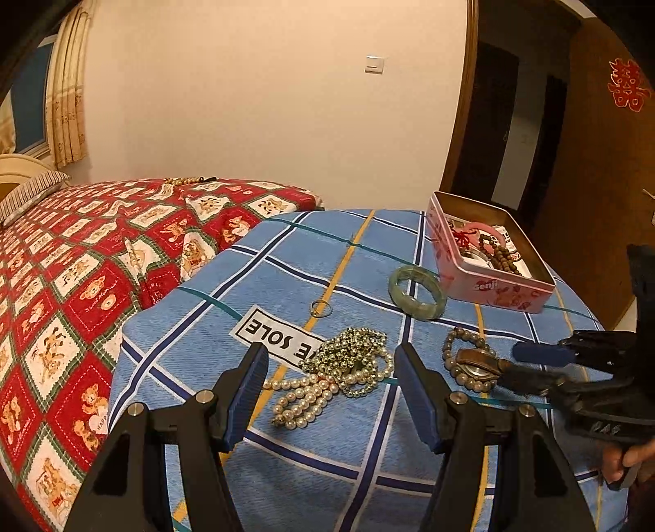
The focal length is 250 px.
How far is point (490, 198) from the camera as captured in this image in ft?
8.090

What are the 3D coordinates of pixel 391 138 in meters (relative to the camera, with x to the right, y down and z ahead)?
(0.304, -0.713, 1.075)

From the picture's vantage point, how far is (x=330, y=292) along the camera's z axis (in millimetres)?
231

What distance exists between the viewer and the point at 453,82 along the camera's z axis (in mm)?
811

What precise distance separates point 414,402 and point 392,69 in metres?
1.330

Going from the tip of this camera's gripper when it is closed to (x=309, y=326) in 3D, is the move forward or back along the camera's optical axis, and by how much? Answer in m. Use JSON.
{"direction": "forward", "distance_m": 0.068}

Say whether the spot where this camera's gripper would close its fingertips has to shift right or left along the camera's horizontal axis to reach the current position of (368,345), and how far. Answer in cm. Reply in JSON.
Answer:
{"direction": "right", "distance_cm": 2.9}

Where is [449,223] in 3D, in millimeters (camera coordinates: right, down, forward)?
(193, -94, 367)

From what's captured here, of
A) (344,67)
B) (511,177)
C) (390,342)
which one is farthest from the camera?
(511,177)

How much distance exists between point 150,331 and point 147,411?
0.359ft

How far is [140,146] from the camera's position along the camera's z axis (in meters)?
1.260

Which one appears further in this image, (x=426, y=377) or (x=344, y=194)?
(x=344, y=194)

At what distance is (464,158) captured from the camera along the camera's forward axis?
225.2 centimetres

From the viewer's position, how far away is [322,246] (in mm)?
277

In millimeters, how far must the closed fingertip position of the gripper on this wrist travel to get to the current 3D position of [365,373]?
48

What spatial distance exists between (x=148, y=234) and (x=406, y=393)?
13.87 inches

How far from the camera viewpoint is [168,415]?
2.53 inches

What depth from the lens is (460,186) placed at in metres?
2.459

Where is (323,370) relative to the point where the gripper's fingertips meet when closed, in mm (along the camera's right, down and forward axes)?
(-4, 25, 33)

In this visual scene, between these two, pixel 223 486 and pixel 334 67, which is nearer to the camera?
pixel 223 486

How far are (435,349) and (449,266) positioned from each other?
0.099 meters

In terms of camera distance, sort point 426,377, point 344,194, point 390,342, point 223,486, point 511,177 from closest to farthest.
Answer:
point 223,486, point 426,377, point 390,342, point 344,194, point 511,177

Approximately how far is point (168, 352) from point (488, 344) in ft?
0.859

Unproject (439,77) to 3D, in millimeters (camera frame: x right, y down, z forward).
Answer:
(519, -973, 818)

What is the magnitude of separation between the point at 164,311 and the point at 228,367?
0.070m

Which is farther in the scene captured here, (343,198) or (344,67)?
(343,198)

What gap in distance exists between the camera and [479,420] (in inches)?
2.38
